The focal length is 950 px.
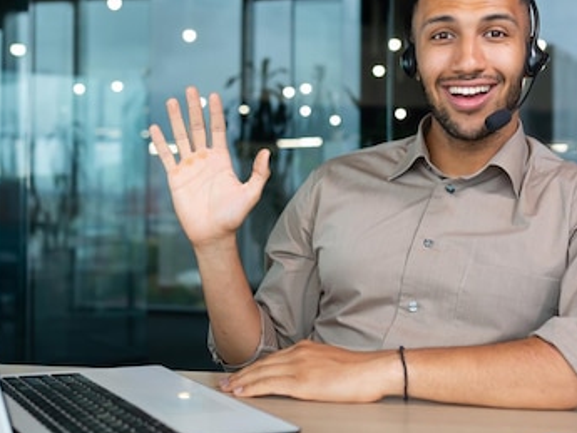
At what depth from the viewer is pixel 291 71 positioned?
4.79m

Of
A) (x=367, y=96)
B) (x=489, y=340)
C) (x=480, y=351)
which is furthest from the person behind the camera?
(x=367, y=96)

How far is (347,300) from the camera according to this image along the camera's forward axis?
1.77m

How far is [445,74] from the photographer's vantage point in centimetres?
173

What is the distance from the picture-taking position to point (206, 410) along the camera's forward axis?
116 centimetres

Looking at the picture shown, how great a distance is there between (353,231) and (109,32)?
3433mm

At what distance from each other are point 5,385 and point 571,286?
2.91ft

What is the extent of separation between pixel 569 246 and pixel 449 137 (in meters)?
0.32

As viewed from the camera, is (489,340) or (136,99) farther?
(136,99)

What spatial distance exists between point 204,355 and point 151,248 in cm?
63

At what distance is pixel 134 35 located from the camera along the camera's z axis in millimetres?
4916

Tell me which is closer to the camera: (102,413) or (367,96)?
(102,413)

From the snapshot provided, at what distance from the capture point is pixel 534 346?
4.41 ft

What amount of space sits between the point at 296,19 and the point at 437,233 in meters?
3.28

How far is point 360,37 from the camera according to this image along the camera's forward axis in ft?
15.3

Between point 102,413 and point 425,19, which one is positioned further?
point 425,19

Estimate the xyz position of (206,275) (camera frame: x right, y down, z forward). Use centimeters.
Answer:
(-14, 10, 160)

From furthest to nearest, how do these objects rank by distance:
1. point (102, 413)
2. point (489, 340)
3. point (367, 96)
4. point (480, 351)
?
point (367, 96)
point (489, 340)
point (480, 351)
point (102, 413)

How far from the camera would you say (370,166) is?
190cm

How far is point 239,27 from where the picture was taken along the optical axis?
4.91 m

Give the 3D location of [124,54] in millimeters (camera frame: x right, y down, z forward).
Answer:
(-859, -851, 4905)

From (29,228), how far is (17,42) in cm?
96

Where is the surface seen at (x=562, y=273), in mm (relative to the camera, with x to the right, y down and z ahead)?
(462, 95, 1623)
